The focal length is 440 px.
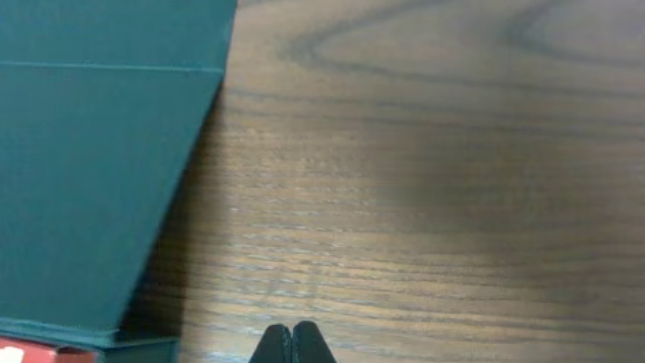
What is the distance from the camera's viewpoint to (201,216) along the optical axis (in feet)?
0.861

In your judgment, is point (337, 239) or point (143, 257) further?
point (337, 239)

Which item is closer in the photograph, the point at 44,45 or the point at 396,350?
the point at 396,350

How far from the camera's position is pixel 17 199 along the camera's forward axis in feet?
0.708

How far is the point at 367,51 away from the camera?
0.942 feet

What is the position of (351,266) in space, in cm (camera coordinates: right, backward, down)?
(1.6, -25.0, 4.8)

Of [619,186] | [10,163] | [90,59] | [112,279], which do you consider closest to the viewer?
[112,279]

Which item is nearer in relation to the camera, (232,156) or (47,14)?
(232,156)

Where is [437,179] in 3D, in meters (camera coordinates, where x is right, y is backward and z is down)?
(0.065, -0.262, -0.001)

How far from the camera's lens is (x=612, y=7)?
0.938 feet

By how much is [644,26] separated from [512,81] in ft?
0.277

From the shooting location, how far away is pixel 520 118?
26.9 centimetres

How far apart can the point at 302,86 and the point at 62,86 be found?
0.527 feet

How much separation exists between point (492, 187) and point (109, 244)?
206 millimetres

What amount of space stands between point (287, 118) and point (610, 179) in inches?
7.32

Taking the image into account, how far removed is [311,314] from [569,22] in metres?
0.235

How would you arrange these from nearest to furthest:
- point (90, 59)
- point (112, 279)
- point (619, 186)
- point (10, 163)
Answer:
1. point (112, 279)
2. point (10, 163)
3. point (619, 186)
4. point (90, 59)

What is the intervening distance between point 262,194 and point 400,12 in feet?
0.485

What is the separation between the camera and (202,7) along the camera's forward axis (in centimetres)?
30.4

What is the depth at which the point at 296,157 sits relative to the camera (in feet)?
0.885

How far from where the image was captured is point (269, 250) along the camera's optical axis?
0.255 m

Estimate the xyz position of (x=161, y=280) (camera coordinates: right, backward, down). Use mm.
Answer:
(-95, -253, 58)

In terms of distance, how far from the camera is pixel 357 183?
0.863 feet
